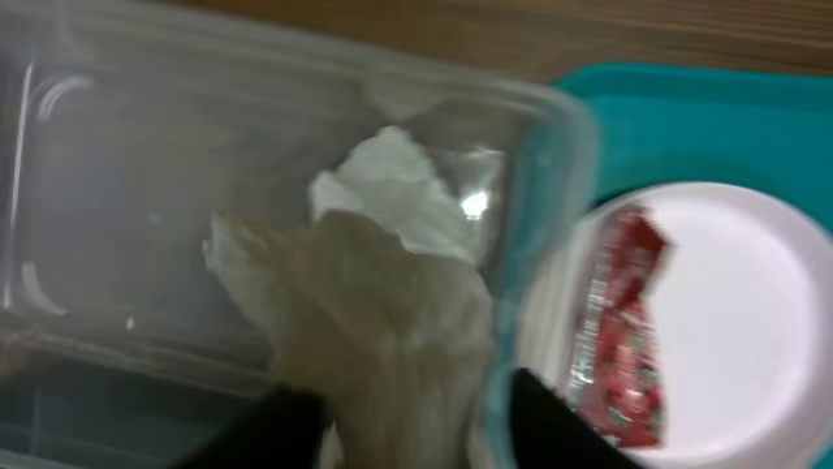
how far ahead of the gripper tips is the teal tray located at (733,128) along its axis 17.6 cm
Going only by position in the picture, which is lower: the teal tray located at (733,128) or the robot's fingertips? the robot's fingertips
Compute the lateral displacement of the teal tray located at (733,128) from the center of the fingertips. 18.4 cm to the right
